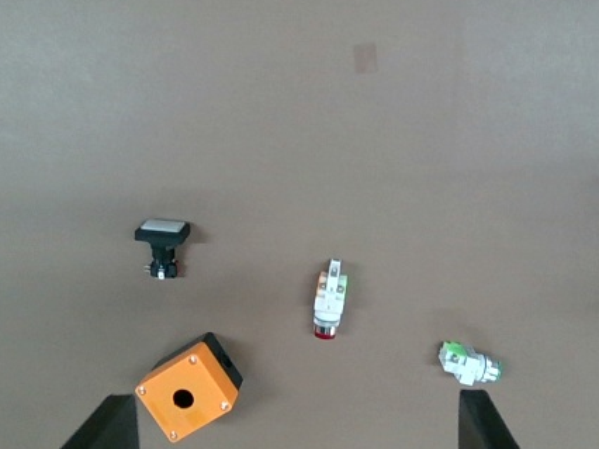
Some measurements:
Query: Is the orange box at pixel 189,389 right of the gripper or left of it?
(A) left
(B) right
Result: A
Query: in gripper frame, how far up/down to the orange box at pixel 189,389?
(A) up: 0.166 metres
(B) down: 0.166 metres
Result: B
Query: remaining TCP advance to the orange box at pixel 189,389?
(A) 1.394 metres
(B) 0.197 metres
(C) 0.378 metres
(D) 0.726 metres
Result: C
